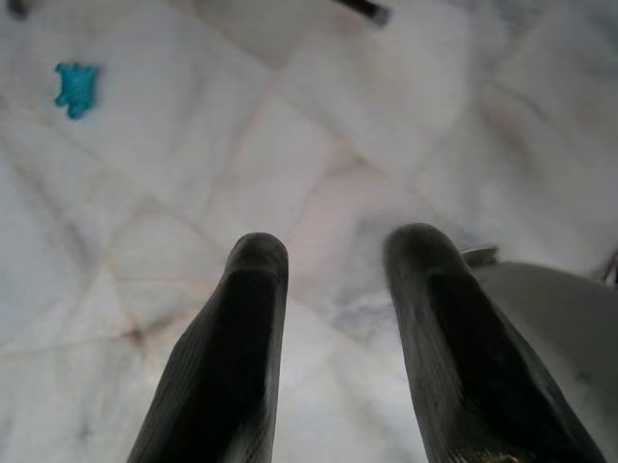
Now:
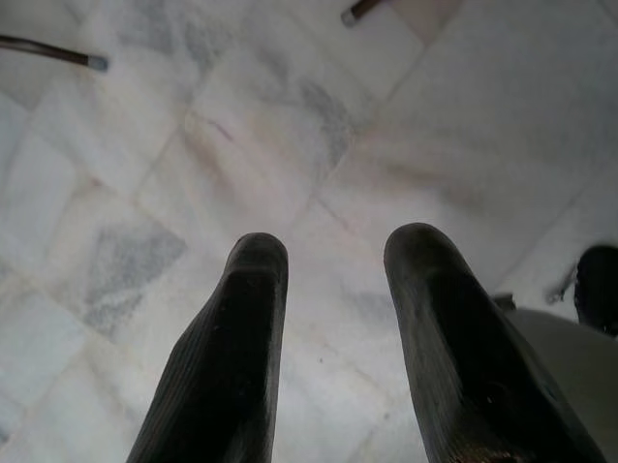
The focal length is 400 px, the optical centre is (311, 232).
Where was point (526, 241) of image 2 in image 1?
hidden
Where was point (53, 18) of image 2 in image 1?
out of view
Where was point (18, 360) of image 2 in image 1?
out of view
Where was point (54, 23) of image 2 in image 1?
out of view
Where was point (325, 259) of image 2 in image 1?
hidden
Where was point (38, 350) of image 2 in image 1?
out of view
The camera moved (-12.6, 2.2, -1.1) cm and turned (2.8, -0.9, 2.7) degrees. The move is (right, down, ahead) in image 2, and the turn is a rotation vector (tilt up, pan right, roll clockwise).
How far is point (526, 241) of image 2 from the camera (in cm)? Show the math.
Match in image 1: hidden, so can't triangulate
Estimated depth ≈ 60.3 cm
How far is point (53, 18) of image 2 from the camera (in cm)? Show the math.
Match in image 1: out of view, so can't triangulate
Estimated depth ≈ 76.2 cm
